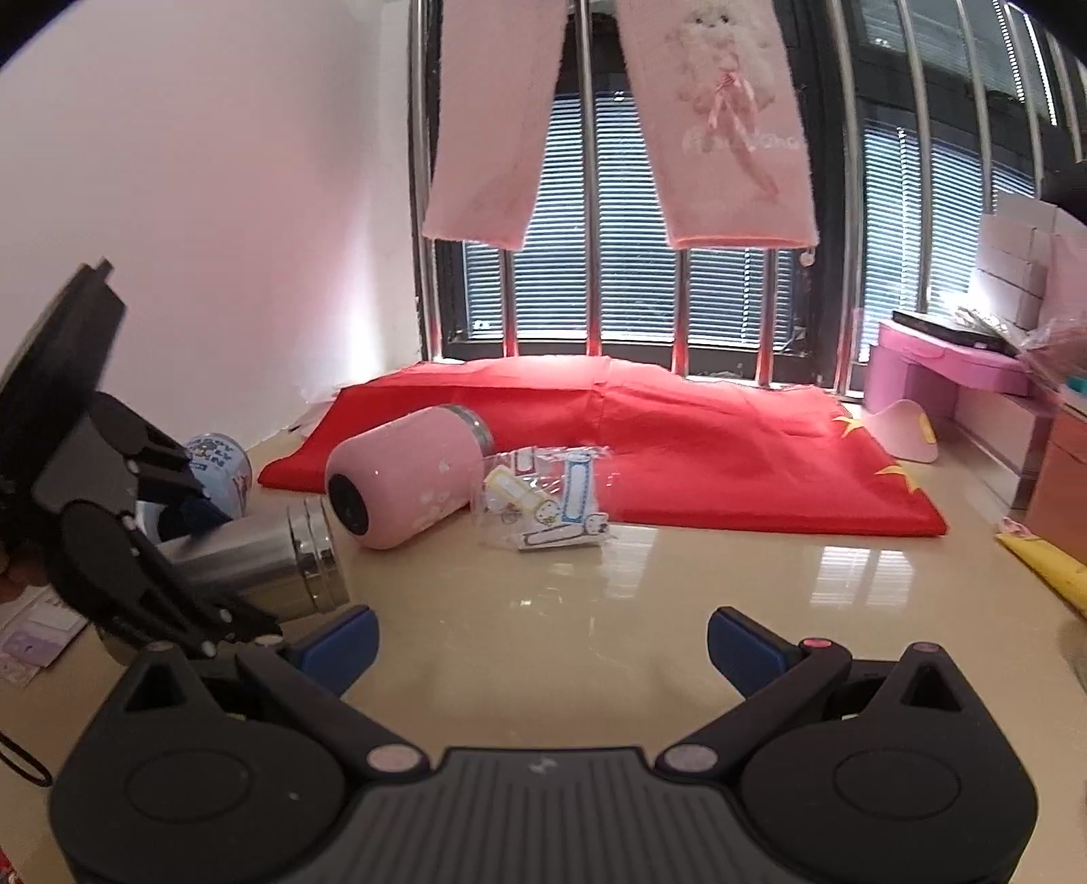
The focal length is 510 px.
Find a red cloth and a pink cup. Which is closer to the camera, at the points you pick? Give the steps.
Red cloth: pixel (680, 443), depth ≈ 48.5 cm
Pink cup: pixel (408, 483), depth ≈ 33.6 cm
Depths: 33.6 < 48.5
Closer to the camera: pink cup
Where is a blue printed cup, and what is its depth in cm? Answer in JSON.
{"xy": [221, 470], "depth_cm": 33.2}
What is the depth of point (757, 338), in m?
0.756
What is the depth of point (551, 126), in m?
0.635
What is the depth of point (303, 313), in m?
0.661
